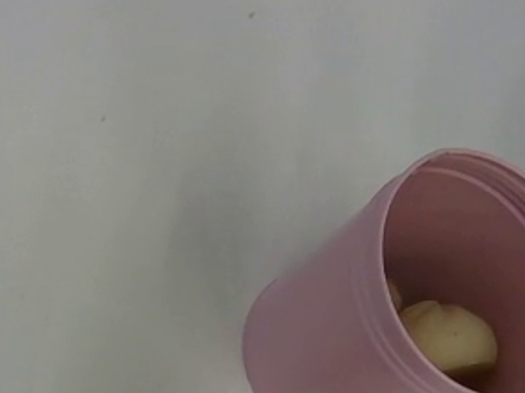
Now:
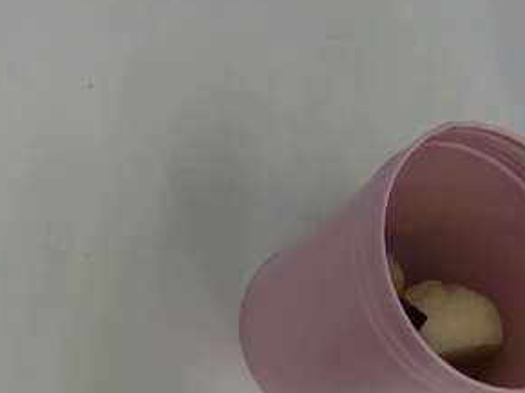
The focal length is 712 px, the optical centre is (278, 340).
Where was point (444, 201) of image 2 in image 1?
[439, 226]
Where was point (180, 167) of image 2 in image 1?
[185, 195]
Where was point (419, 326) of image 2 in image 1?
[417, 342]
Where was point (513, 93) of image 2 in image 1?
[503, 127]
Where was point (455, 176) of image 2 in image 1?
[449, 201]
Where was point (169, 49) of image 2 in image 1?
[176, 84]
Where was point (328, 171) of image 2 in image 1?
[327, 199]
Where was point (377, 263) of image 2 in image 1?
[376, 279]
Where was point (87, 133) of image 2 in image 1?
[98, 161]
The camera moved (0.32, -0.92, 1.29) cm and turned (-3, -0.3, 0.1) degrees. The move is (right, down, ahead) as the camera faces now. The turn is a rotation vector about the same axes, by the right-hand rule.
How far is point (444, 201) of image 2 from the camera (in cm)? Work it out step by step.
Same point in image 1: (439, 226)
Lens distortion: small
With the camera's turn undone = (439, 226) rotated by (3, 0.3, -0.1) degrees = (444, 187)
Shift in y = 187 - 201 = -14 px
Pixels from centre = 187 - 340 = -153 px
Depth = (focal length × move down - pixels from centre × move ahead) / shift = (712 × (-0.92) - (-153) × 1.29) / (-14) = (-655.04 - (-197.37)) / (-14) = -457.67 / (-14) = 32.7 cm
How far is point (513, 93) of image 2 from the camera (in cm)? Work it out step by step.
Same point in image 1: (503, 127)
Lens distortion: small
With the camera's turn undone = (503, 127) rotated by (3, 0.3, -0.1) degrees = (511, 85)
Shift in y = 85 - 93 = -8 px, too small to triangulate
Depth by eye ≈ 48.6 cm
